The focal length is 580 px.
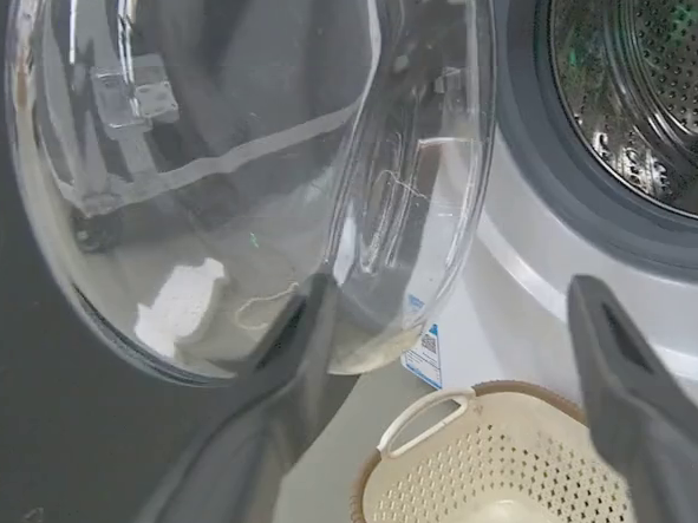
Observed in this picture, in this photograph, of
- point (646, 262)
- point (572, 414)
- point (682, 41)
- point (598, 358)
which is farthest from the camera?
point (682, 41)

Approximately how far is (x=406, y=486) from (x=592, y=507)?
0.615ft

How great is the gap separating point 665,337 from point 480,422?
0.705 feet

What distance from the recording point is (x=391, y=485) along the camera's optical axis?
54.8cm

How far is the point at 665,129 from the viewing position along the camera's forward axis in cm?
75.1

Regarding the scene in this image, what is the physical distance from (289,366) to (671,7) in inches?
31.88

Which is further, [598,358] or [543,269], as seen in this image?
[543,269]

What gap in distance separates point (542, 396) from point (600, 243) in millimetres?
174

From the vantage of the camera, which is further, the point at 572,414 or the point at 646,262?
the point at 572,414

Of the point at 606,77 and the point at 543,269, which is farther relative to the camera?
the point at 606,77

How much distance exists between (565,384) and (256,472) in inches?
20.93

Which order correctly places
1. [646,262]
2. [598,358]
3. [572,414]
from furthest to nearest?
[572,414], [646,262], [598,358]

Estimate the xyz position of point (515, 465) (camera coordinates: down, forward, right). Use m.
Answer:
(0.224, 0.613, 0.181)

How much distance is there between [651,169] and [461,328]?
1.147 ft

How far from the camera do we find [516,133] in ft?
1.629

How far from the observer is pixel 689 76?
0.706m

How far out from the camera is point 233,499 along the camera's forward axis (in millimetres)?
71

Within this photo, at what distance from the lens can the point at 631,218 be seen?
466mm

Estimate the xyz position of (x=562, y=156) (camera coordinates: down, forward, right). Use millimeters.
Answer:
(-96, 505, 194)

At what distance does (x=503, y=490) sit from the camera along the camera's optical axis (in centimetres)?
62.6

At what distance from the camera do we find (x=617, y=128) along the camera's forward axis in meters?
0.734

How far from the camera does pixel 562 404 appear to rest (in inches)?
21.48

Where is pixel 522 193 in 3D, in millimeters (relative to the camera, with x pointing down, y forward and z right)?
(-64, 522, 161)
